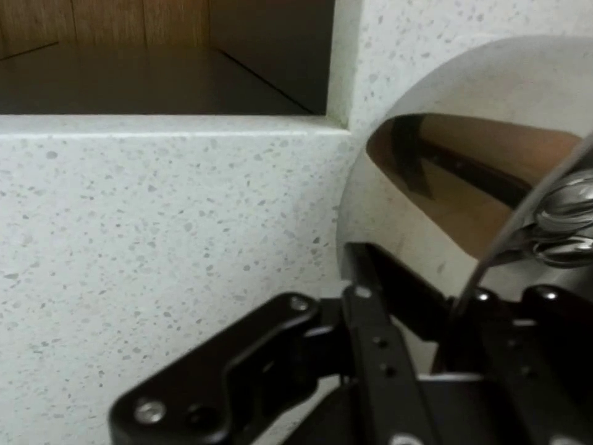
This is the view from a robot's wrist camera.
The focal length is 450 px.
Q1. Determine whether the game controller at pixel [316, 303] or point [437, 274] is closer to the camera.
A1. Game controller not visible

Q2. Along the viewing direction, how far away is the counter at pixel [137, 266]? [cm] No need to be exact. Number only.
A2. 20

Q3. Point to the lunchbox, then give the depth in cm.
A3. Lunchbox not found

